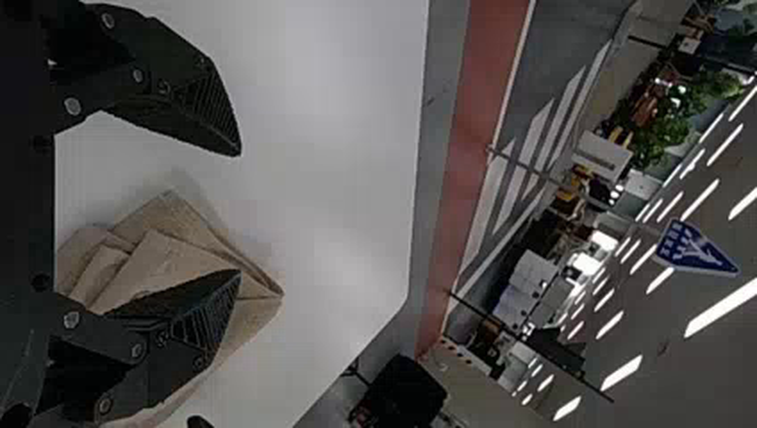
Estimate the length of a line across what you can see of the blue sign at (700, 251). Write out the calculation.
Physical size ≈ 24.9 cm
Opposite edges: (693, 272), (706, 237)
Size in the image = √((706 − 693)² + (272 − 237)²) = 37 px
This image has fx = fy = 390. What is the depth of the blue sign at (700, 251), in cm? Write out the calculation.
Distance = focal length × physical size ÷ size in the image = 390 × 24.9 ÷ 37 = 262.5 cm
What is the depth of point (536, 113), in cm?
386.2
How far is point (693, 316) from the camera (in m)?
4.050
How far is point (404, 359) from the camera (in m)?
4.304
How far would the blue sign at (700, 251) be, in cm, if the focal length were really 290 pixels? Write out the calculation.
Distance = focal length × physical size ÷ size in the image = 290 × 24.9 ÷ 37 = 195.2 cm
